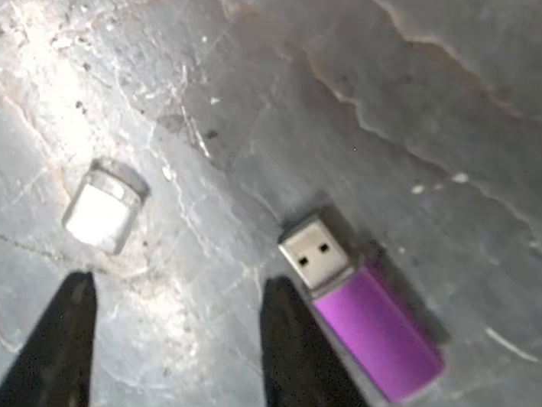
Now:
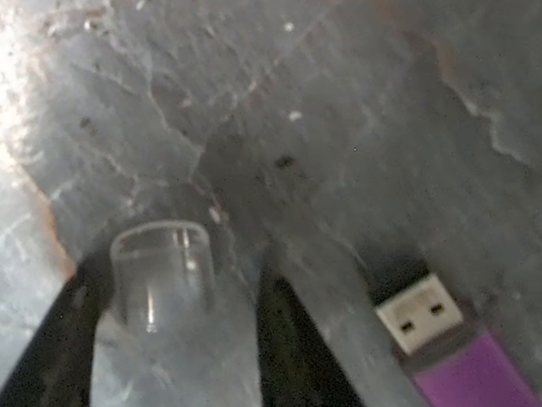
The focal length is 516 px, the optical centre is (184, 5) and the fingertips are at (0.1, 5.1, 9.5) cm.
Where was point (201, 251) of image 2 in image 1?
[159, 201]
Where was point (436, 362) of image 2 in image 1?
[329, 292]
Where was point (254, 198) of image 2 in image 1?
[192, 161]
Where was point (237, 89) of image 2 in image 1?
[174, 81]
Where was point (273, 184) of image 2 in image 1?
[205, 151]
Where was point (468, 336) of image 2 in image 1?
[353, 274]
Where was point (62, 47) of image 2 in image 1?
[63, 54]
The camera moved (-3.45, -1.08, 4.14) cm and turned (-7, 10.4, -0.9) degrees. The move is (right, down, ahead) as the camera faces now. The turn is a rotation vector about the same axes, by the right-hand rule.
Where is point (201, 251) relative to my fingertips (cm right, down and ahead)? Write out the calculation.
In image 1: (159, 201)
Lens distortion: small
With the camera's turn undone = (159, 201) rotated by (7, -10.4, 0.9) degrees = (63, 134)
Parallax in x = 63 - 201 = -138 px
Pixels from centre = 63 - 184 = -121 px
Depth = (focal length * move right - pixels from centre * move ahead) / parallax = (516 * (-3.45) - (-121) * 4.14) / (-138) = (-1780.2 - (-500.94)) / (-138) = -1279.26 / (-138) = 9.3 cm
Right of the camera ≈ 0.3 cm
Down from the camera ≈ 4.1 cm
Offset = (right, down, depth) - fingertips = (0.3, 4.1, 9.3) - (0.1, 5.1, 9.5) = (0.2, -1.0, -0.2) cm
Between the fingers? yes
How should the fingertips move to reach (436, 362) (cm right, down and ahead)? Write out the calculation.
In image 1: (329, 292)
Lens distortion: small
With the camera's turn undone = (329, 292) rotated by (7, -10.4, 0.9) degrees = (223, 208)
Parallax in x = 223 - 436 = -213 px
Pixels from centre = 223 - 184 = 39 px
Depth = (focal length * move right - pixels from centre * move ahead) / parallax = (516 * (-3.45) - 39 * 4.14) / (-213) = (-1780.2 - 161.46) / (-213) = -1941.66 / (-213) = 9.1 cm
Right of the camera ≈ 4.5 cm
Down from the camera ≈ 5.9 cm
Offset = (right, down, depth) - fingertips = (4.5, 5.9, 9.1) - (0.1, 5.1, 9.5) = (4.4, 0.8, -0.4) cm
Between the fingers? maybe
